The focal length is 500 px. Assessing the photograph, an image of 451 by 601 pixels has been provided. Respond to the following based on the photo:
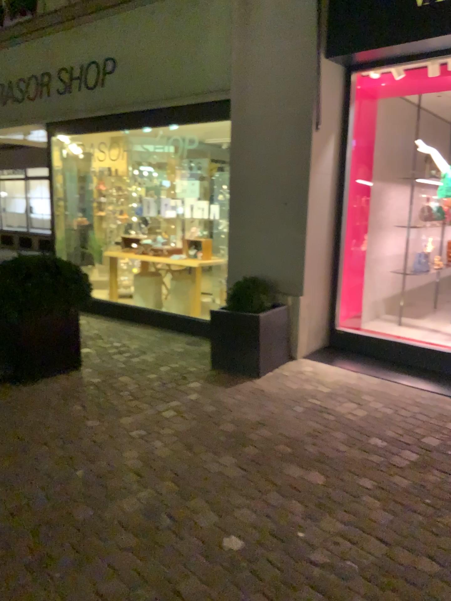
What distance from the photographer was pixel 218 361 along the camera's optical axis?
163 inches

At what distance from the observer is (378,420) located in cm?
322

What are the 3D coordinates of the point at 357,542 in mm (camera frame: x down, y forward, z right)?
(1029, 2086, 549)

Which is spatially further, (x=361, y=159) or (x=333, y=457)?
(x=361, y=159)

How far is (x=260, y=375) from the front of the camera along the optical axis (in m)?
4.06

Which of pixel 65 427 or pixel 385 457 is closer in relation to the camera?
pixel 385 457

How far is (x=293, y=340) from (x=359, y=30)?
8.41ft

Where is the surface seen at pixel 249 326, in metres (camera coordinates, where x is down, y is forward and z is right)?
(0.26, 4.06, 0.20)

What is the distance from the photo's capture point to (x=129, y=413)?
334 cm

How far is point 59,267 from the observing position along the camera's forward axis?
13.0ft

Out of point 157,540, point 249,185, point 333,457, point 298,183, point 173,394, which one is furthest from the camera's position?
point 249,185

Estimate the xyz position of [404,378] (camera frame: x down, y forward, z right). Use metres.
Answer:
(0.66, 3.97, 1.41)

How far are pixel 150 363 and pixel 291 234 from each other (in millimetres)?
1665

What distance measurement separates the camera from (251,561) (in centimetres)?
198

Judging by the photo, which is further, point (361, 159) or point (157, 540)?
point (361, 159)

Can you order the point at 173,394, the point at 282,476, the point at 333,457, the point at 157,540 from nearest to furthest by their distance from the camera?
the point at 157,540 < the point at 282,476 < the point at 333,457 < the point at 173,394

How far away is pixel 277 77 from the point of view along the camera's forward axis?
14.1ft

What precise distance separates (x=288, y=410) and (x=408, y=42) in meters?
2.81

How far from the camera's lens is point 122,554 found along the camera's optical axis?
2.01 meters

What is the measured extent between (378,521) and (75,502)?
138 centimetres

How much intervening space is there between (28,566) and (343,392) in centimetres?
240

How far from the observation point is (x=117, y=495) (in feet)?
7.87

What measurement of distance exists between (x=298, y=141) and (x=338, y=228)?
0.98m
